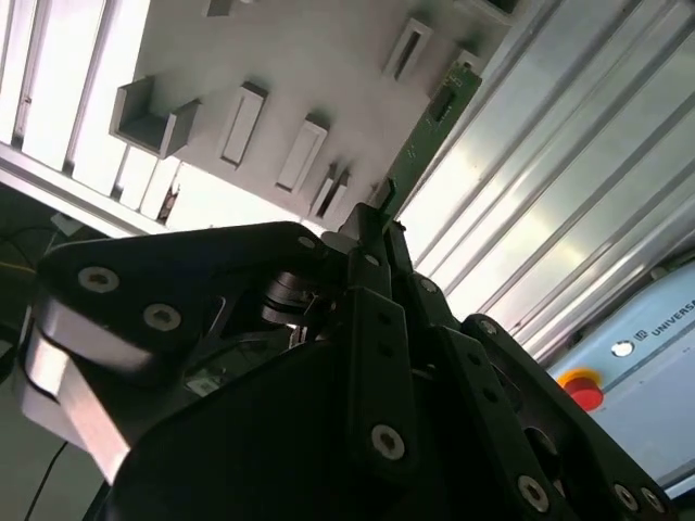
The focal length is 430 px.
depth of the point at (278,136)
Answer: Depth: 30.4 centimetres.
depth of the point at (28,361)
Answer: Depth: 7.7 centimetres.
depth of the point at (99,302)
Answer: Depth: 7.1 centimetres.
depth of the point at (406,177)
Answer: Depth: 16.4 centimetres.
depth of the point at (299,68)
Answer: Depth: 28.1 centimetres.
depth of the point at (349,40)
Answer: Depth: 27.1 centimetres.
